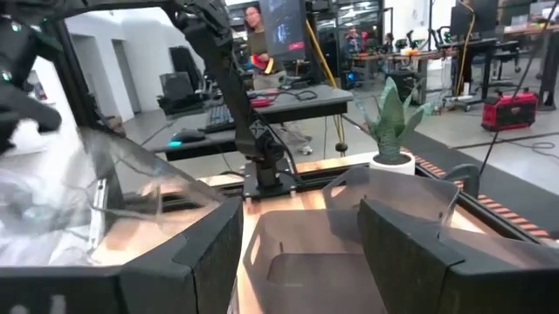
Operator: So how far away from us is the spot at [522, 161] in this picture in m? Leave out the unit.
Robot: 2.41
Operator: If you measured from the camera, would the spot at [508, 55] or the spot at [362, 78] be closer?
Robot: spot at [508, 55]
Operator: Depth reading at the spot at [125, 21] in m? Leave out the unit.
Robot: 4.83
Operator: Which one is closer to the lens, the spot at [110, 74] or the spot at [526, 39], in this image?
Robot: spot at [526, 39]
Operator: From where this photo was taken, how far away is the spot at [87, 37] in m? Leave out the unit.
Robot: 4.63
Operator: Distance of the spot at [110, 74] relative to the spot at [125, 21] in m? Leave out the unit.
Robot: 0.95
